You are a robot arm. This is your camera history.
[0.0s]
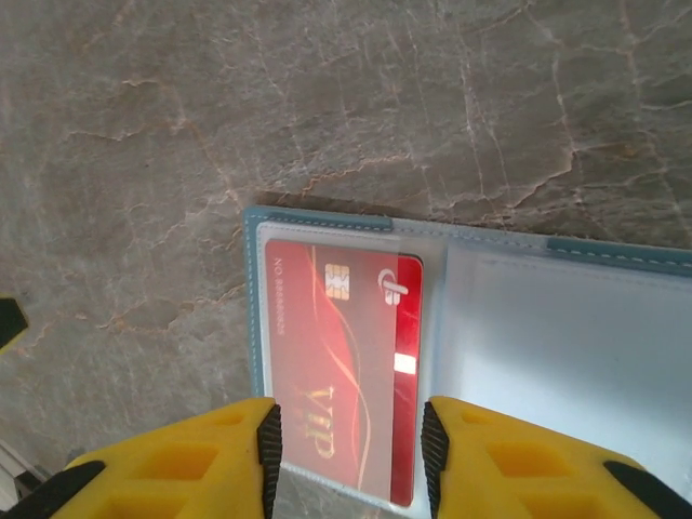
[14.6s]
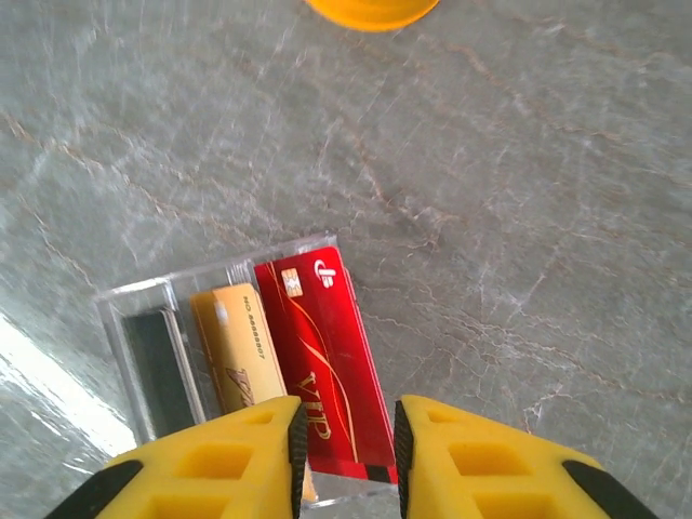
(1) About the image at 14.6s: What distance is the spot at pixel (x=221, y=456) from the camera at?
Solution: Around 71 millimetres.
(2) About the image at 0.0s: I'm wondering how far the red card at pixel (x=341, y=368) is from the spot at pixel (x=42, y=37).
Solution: About 220 millimetres.
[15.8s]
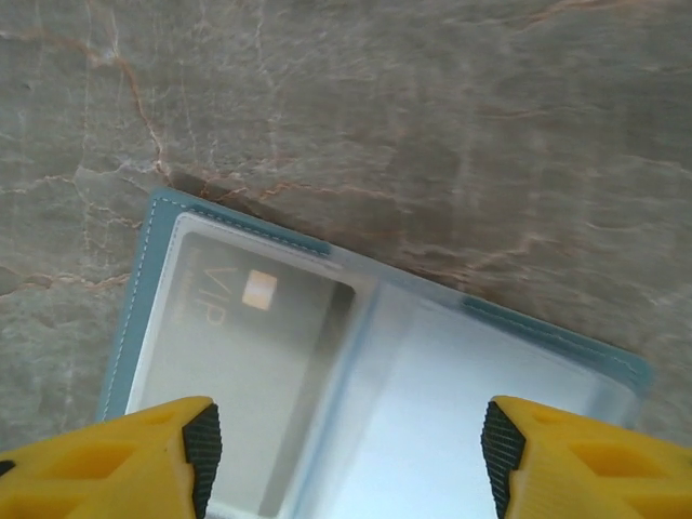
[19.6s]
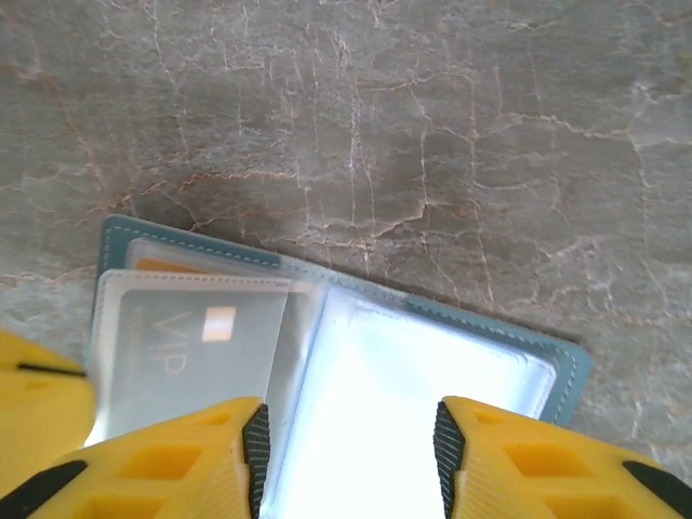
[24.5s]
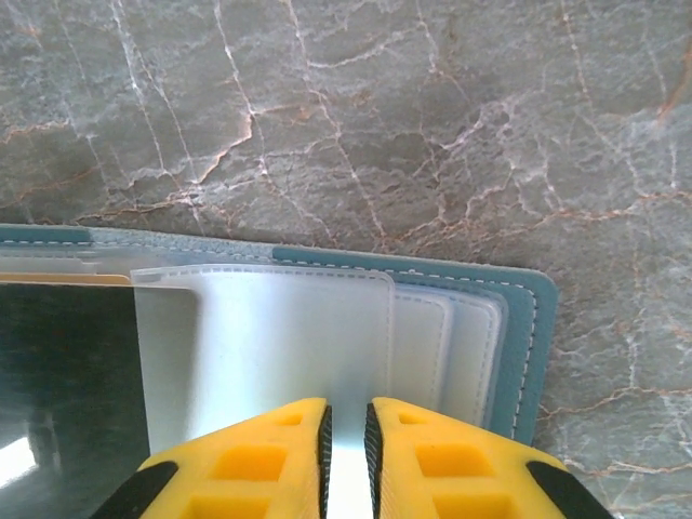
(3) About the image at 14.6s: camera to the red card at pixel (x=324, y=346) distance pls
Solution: Roughly 164 millimetres.
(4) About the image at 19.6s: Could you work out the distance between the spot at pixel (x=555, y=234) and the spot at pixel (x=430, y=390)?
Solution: Around 60 millimetres.
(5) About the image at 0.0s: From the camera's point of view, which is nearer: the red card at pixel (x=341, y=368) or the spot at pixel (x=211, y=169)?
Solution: The red card at pixel (x=341, y=368), I think.
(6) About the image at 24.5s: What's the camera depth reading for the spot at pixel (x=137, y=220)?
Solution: Its depth is about 95 millimetres.
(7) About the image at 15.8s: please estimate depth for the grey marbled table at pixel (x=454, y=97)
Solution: Roughly 120 millimetres from the viewpoint.
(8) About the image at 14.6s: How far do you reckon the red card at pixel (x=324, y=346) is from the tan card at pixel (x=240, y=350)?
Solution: roughly 36 millimetres
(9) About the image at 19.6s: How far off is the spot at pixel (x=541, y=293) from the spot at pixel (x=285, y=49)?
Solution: It comes to 107 millimetres.
